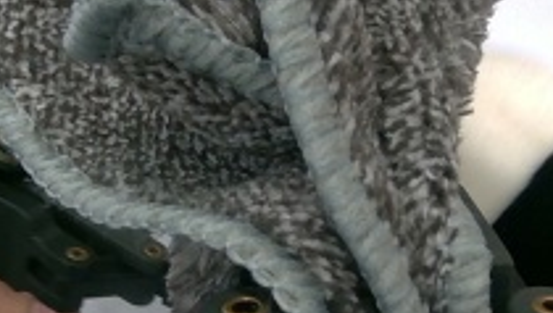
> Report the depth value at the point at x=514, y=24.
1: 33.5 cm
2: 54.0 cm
1
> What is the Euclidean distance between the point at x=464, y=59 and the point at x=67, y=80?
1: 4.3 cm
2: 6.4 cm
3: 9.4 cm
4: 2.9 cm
2
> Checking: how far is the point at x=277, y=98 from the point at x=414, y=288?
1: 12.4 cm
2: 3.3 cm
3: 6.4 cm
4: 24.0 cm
2
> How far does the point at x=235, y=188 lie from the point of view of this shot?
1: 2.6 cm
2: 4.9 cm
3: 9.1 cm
3
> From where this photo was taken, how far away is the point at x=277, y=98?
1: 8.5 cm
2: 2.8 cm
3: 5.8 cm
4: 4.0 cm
1
